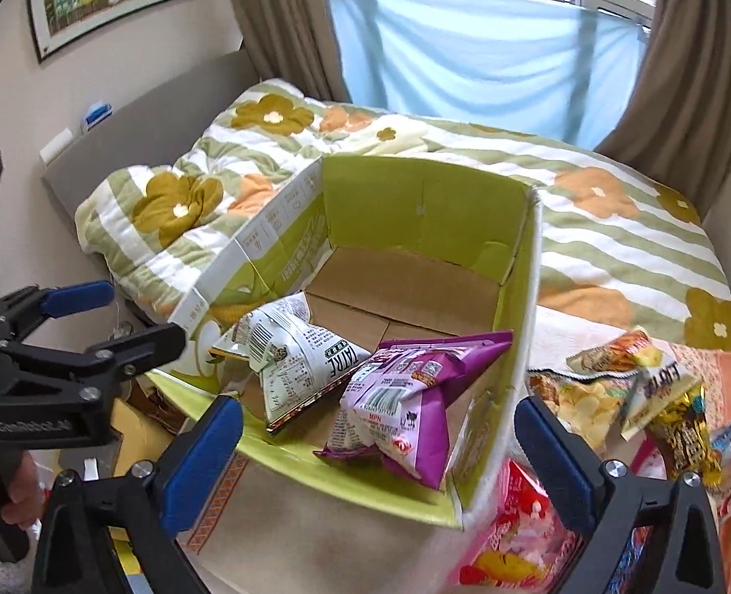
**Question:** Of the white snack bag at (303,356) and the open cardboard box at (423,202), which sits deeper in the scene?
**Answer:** The open cardboard box

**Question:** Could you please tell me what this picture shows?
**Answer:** It shows black gripper jaws with blue pads in front of an open box holding snack bags, with more snack packets beside it and a bed behind.

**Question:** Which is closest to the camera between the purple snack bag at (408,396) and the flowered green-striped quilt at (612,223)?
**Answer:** The purple snack bag

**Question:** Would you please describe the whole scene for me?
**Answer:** This is a bedroom with a bed covered in a striped, floral quilt, and a window with brown curtains behind it. In front of the bed is an open box, green on the inside, with a couple of snack bags in it, and more colourful packets lie to its right. Black gripper parts with blue pads are visible in the foreground, and part of a person's hand shows at the left edge.

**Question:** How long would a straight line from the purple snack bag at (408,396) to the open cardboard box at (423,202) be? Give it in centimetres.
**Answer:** 24.1 cm

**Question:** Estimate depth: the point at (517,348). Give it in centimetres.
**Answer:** 17.0 cm

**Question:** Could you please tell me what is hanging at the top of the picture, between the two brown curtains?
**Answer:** It is a light blue, slightly see-through piece of fabric covering the window.

